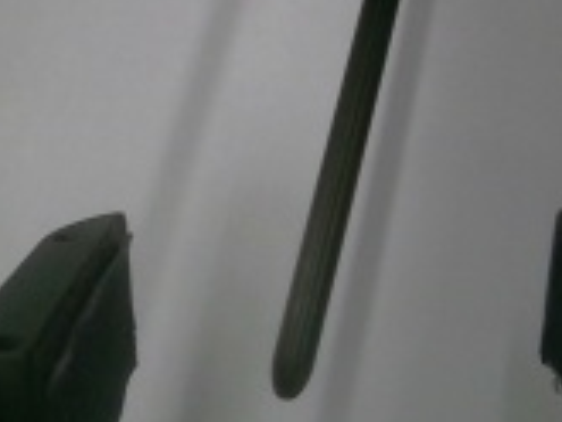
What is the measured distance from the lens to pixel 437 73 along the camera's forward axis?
0.169 metres

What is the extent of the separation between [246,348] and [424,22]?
85 mm

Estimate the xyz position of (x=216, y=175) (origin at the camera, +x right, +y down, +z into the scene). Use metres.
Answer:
(-0.014, -0.008, 0.160)

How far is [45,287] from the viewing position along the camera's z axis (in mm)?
79

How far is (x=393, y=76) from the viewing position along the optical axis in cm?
16.8

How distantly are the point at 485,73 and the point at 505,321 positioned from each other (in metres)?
0.056

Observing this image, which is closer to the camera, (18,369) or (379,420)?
(18,369)

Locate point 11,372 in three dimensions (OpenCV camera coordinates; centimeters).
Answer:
(-2.4, 1.5, 6.6)

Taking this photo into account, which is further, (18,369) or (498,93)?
(498,93)

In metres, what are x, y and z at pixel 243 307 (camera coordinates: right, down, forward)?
(-0.008, 0.020, 0.155)

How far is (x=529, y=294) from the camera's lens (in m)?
0.159

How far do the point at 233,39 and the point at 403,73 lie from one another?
0.129 feet

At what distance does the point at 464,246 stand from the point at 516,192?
0.017 metres

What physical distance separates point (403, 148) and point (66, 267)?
0.098 meters

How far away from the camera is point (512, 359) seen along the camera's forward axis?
0.156 m

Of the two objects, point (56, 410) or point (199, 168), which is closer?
point (56, 410)

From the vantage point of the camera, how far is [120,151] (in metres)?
0.160

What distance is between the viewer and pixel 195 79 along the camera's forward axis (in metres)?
0.165

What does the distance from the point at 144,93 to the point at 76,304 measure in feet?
0.302

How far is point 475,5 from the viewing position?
0.174m

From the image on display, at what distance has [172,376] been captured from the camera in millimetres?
151
